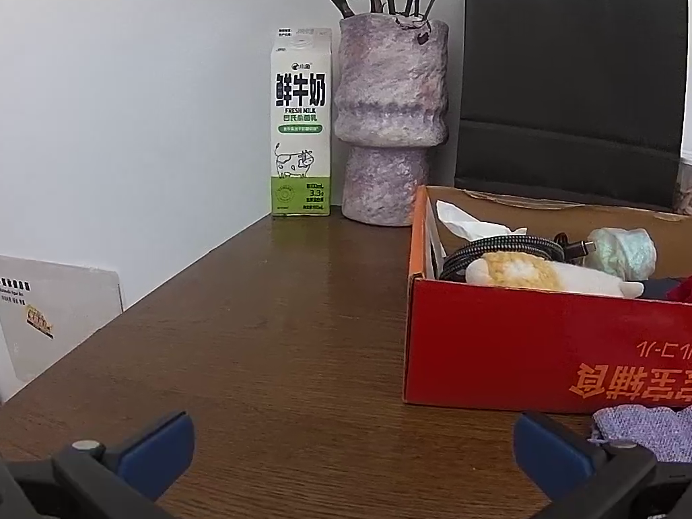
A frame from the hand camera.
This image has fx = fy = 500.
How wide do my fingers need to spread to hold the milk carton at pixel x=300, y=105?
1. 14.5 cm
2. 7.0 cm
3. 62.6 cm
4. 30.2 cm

2. 7.0 cm

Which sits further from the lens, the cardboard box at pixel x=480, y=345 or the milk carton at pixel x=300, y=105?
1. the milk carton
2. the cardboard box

1. the milk carton

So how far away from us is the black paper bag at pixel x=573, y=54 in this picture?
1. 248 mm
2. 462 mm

2. 462 mm

